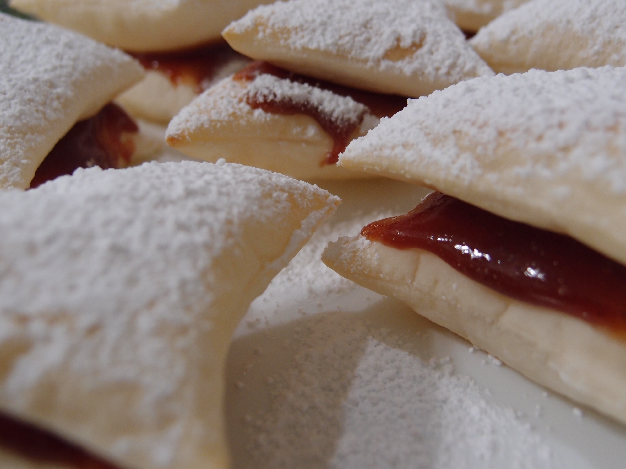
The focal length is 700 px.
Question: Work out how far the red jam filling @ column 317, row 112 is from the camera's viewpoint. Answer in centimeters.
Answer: Maybe 13.1 centimeters.

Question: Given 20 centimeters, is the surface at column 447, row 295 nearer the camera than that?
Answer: Yep.

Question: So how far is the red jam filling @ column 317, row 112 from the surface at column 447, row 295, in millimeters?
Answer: My estimate is 46 millimeters.

